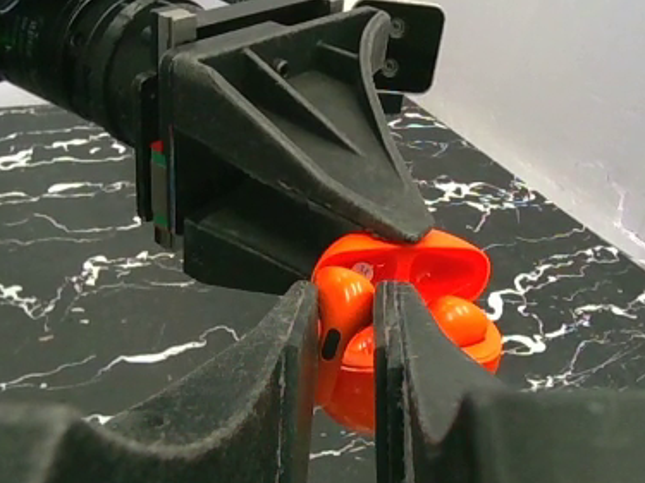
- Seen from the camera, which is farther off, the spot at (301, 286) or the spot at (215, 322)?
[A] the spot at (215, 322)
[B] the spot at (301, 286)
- [A]
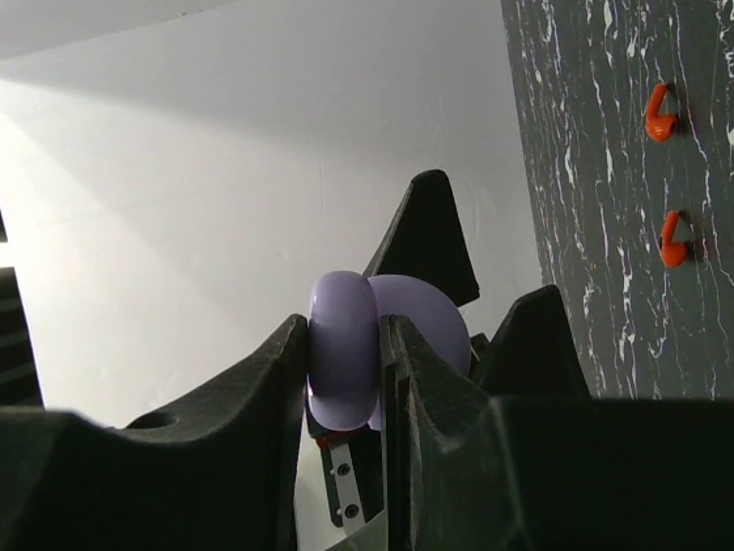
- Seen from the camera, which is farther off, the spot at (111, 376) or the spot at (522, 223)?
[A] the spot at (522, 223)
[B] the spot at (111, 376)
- [B]
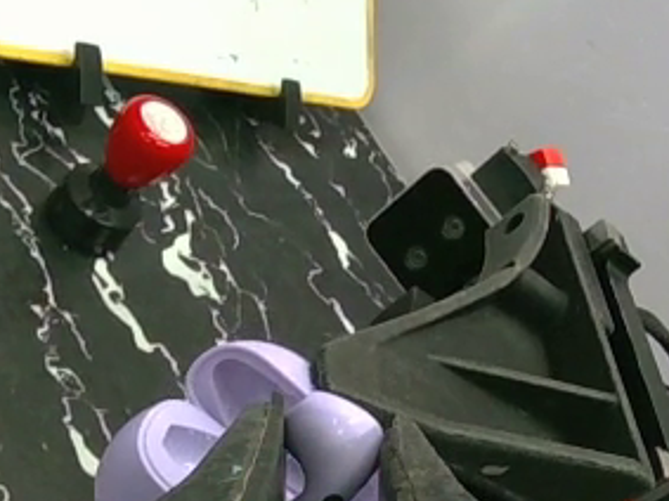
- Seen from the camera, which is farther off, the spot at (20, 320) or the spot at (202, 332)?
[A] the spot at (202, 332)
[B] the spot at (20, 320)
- [A]
